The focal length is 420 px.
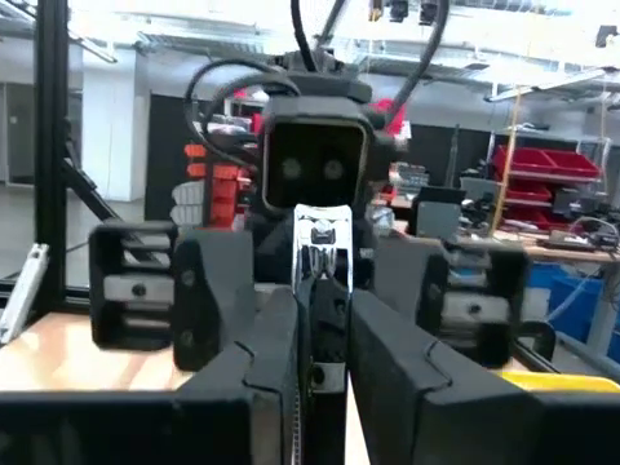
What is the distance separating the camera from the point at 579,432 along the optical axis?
3.6 cm

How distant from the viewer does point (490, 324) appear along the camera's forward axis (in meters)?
0.18

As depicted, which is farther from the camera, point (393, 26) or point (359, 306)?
point (393, 26)

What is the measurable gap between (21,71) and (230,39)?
244.3 centimetres

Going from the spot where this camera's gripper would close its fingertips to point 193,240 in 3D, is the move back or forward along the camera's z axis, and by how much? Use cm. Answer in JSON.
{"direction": "forward", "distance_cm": 4.9}

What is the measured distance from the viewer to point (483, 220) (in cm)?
273.3

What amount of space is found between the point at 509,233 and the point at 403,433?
112.55 inches

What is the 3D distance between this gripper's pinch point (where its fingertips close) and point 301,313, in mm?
15

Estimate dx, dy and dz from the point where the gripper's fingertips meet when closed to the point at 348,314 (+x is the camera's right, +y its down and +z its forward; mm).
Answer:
(7, 0, -14)

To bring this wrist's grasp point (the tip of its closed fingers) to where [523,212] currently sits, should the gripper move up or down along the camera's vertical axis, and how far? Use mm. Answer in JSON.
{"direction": "up", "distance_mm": 213}

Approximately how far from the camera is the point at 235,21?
4.39m

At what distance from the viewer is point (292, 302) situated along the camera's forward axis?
3.71 inches

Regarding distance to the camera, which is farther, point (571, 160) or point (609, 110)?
point (609, 110)

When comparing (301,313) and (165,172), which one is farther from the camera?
(165,172)

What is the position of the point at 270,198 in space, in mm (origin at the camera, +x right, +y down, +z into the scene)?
(-18, -15, 189)

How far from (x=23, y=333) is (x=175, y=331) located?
51.6cm

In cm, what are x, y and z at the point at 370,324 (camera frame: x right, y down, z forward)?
(1.1, 1.8, 8.3)

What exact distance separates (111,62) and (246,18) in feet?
5.39

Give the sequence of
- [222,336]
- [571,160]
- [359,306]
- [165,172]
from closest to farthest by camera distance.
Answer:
[359,306] → [222,336] → [165,172] → [571,160]

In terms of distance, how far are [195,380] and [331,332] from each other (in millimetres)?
42

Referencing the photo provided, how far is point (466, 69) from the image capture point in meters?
4.98

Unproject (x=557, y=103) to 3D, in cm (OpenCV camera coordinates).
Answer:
(292.2, -152.7, 516.9)

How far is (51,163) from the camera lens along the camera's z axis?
0.57m

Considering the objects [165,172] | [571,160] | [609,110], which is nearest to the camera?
[165,172]

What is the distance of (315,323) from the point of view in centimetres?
9.5

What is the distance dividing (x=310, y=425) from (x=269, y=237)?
0.320 ft

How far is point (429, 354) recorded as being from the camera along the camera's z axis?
7.1 centimetres
